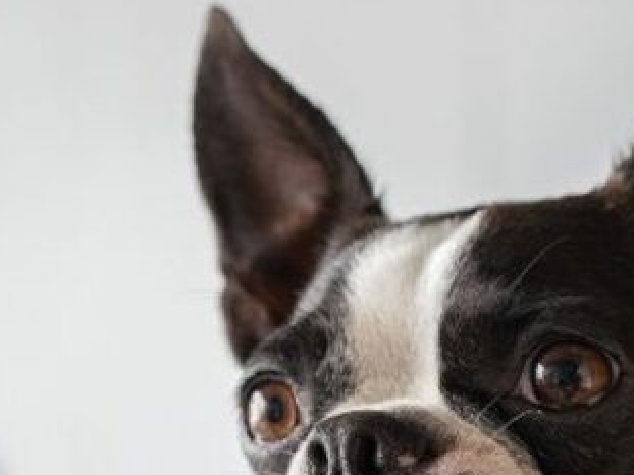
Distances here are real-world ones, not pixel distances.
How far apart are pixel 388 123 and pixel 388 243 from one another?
68mm

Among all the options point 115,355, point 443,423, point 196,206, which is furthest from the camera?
point 115,355

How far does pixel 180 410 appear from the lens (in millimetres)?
660

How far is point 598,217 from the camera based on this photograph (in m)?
0.51

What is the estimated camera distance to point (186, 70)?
64 centimetres

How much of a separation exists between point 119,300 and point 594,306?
30cm

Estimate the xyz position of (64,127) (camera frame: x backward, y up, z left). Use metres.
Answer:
(-0.96, 0.05, 0.10)

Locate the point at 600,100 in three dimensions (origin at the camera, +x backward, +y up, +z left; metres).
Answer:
(-0.56, 0.03, -0.07)

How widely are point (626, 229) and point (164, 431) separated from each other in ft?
0.72

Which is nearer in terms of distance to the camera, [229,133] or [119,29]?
[229,133]

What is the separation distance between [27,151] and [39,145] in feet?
0.22

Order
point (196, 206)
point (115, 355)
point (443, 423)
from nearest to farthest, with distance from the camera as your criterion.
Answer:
point (443, 423) < point (196, 206) < point (115, 355)

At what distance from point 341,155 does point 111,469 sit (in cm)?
28

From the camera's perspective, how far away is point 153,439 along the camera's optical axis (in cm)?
70

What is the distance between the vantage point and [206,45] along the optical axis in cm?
55

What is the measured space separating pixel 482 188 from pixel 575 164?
2cm

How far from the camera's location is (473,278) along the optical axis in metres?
0.51

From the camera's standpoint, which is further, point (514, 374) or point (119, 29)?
point (119, 29)

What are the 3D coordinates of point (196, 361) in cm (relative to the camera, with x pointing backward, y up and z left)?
(-63, -3, 3)

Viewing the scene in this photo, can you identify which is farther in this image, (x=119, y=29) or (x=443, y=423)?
(x=119, y=29)

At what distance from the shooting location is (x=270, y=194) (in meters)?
0.55

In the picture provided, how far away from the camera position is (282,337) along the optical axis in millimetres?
521

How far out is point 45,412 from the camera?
121cm
